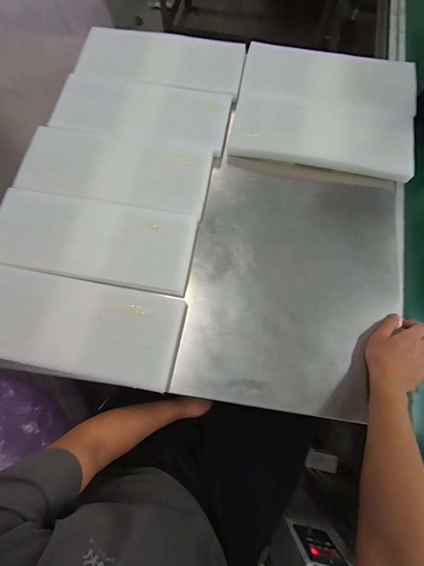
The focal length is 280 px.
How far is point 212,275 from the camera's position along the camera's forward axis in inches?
21.15

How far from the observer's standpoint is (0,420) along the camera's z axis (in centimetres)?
62.5

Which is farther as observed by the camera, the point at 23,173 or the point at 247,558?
the point at 23,173

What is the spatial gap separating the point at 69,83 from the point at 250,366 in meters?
0.726

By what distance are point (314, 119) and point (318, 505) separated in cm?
88.8

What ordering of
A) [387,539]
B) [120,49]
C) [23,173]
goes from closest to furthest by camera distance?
[387,539] → [23,173] → [120,49]

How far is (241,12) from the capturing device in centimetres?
188.1

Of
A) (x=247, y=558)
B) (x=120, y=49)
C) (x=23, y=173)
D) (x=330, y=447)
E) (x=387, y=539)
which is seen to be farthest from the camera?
(x=330, y=447)

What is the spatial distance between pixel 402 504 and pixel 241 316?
315 mm

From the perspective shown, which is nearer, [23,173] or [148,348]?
[148,348]

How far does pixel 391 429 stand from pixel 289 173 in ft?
1.623

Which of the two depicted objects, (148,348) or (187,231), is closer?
(148,348)

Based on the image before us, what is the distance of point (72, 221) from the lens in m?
0.529

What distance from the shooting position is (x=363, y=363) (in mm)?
475

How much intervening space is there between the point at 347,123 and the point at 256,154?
0.203m

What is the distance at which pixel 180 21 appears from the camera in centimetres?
188.3

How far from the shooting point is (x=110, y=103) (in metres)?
0.619

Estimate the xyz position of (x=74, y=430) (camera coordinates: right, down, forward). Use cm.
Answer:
(-19.8, 21.3, 40.0)

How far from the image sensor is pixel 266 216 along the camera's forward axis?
581mm

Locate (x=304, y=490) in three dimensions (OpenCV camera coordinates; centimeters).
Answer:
(23.5, 52.4, 70.1)

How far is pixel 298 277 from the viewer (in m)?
0.540

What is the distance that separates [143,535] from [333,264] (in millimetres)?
499

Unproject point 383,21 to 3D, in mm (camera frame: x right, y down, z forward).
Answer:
(492, -750, 794)
